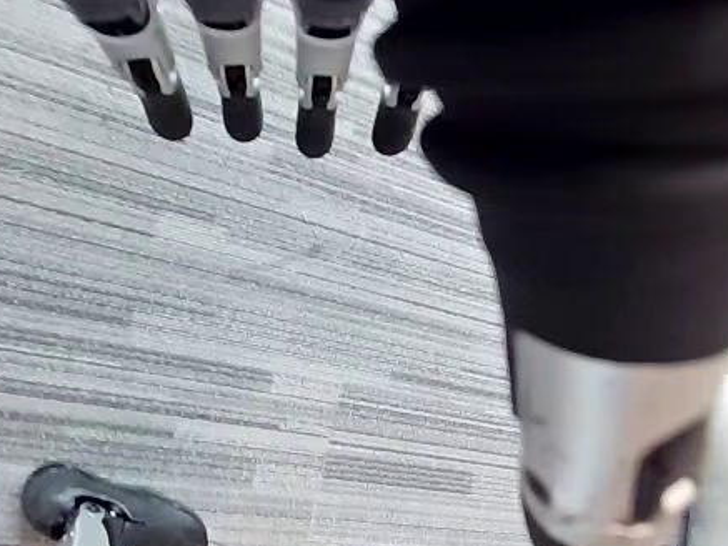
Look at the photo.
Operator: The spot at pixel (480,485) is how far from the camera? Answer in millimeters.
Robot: It's about 690 mm away.
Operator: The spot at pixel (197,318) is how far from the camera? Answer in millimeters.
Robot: It's about 524 mm away.
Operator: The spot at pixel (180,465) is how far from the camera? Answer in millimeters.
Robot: It's about 520 mm away.
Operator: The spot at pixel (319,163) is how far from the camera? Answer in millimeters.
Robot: It's about 583 mm away.
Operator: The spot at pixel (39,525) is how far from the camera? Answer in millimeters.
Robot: It's about 442 mm away.
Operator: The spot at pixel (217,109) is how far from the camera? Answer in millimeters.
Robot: It's about 531 mm away.
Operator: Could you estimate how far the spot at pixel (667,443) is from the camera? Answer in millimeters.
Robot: Approximately 57 mm.
